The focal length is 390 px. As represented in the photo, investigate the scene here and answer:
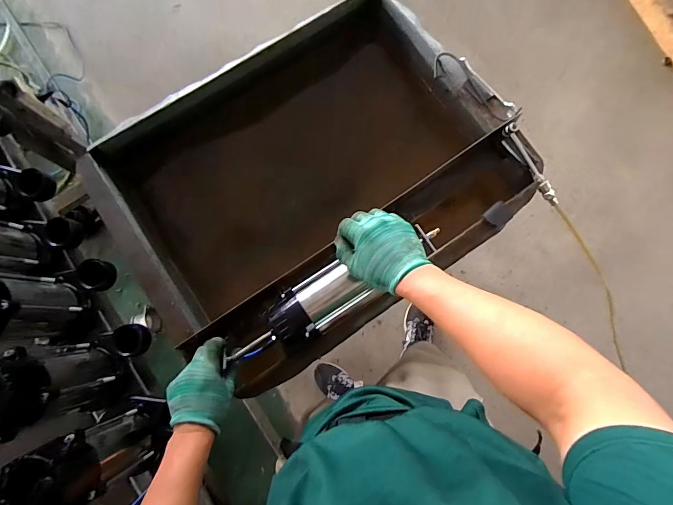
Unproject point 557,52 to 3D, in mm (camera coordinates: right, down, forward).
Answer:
(926, -836, 1583)

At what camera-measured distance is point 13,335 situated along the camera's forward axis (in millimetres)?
571

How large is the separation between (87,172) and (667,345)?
195.2 cm

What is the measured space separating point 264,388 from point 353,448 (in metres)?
0.30

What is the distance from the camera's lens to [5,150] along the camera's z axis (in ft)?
2.55

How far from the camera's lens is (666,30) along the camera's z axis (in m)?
1.54

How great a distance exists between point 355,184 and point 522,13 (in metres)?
1.22

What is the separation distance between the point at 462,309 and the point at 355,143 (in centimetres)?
66.6

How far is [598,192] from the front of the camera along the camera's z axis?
1420 mm

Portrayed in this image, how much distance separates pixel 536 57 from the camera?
156.9 cm

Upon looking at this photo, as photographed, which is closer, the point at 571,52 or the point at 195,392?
the point at 195,392

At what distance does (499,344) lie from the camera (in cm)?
39.2

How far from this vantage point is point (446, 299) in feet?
1.49

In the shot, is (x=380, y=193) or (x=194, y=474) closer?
(x=194, y=474)

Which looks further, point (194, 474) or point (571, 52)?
point (571, 52)

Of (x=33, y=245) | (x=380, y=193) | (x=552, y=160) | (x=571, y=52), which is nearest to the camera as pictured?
(x=33, y=245)

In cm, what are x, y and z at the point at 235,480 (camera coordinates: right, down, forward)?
(-33.5, 75.8, 128.9)

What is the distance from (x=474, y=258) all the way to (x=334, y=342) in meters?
0.92

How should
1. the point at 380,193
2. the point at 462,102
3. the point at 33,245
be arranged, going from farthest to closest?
the point at 380,193 → the point at 462,102 → the point at 33,245

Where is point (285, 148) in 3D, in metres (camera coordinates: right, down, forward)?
(-0.124, -0.259, 0.958)

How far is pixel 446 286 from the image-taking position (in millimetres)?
461

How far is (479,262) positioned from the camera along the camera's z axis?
4.680ft

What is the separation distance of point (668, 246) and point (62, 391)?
1.91m
